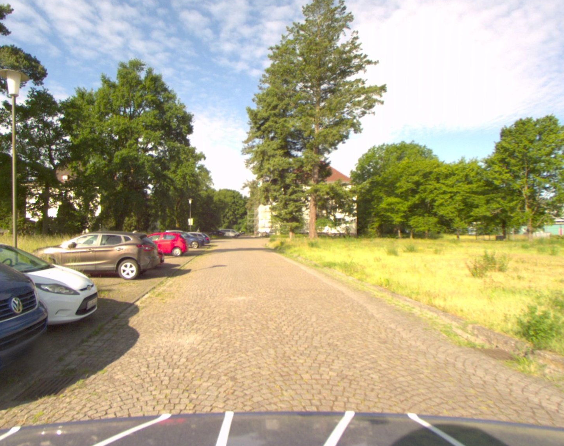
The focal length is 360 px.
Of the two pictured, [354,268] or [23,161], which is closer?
[354,268]

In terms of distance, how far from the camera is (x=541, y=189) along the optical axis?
35.4m

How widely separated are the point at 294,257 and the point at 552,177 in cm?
2531

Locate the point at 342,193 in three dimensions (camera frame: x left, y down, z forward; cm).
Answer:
(-627, -322, 4093)

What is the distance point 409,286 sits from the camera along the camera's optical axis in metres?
10.5

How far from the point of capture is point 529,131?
3471 cm

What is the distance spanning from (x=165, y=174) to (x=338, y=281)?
41522mm

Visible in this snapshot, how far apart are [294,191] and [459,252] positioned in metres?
23.2

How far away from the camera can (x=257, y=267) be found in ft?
52.4

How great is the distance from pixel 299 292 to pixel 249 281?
2.24 m

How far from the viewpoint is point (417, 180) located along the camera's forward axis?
4834 cm

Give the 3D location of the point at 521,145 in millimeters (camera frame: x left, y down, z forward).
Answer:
(-20532, -6701, 35118)

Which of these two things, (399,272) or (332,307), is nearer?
(332,307)

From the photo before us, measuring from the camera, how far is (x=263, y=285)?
10644mm

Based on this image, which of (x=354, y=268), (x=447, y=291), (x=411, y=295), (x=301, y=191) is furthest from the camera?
(x=301, y=191)

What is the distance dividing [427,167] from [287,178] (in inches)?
770

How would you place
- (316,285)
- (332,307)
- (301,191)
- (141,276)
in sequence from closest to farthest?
(332,307) < (316,285) < (141,276) < (301,191)

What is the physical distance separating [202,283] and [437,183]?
40996mm

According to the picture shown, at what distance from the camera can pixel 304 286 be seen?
10769 mm

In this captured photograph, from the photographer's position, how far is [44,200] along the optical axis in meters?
38.9

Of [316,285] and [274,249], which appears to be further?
[274,249]

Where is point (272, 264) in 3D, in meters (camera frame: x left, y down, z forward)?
(0.60, 2.02, 17.42)

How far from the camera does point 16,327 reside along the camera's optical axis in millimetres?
3280
